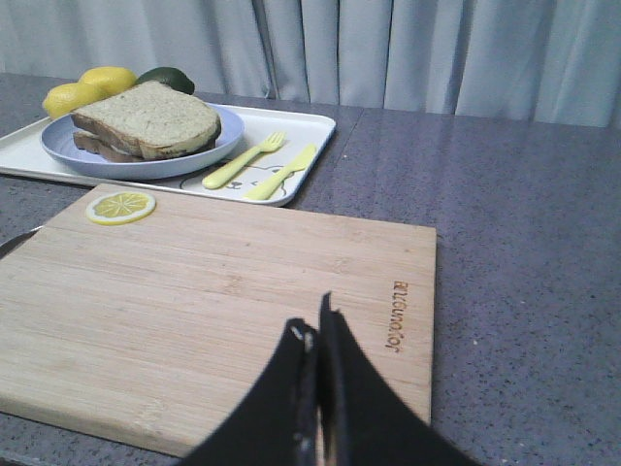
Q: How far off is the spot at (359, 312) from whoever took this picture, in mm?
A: Close to 325 mm.
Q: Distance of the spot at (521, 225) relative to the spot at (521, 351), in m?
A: Somewhere around 0.17 m.
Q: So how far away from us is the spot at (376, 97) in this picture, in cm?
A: Close to 75 cm.
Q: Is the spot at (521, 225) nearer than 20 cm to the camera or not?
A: No
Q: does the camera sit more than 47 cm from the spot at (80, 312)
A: No
